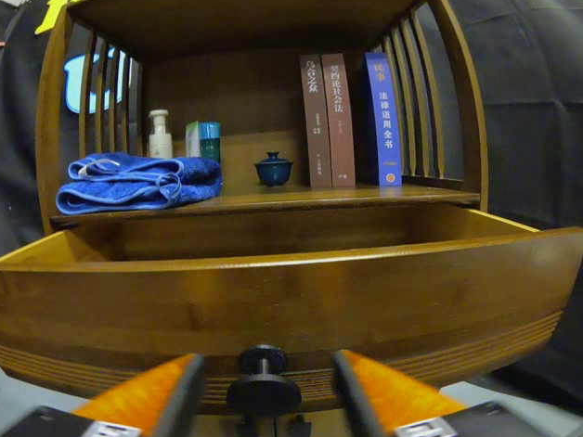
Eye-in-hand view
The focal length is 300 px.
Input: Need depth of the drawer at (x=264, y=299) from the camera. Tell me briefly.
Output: Close to 6.0 inches.
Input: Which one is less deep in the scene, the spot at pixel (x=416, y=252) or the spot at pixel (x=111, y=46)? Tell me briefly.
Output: The spot at pixel (x=416, y=252).
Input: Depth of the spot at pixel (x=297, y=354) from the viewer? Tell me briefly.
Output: Maybe 6.3 inches.
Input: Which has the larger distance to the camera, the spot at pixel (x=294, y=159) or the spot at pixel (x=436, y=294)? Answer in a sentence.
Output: The spot at pixel (x=294, y=159) is more distant.
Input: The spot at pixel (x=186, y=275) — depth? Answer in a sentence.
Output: The depth is 5.8 inches.
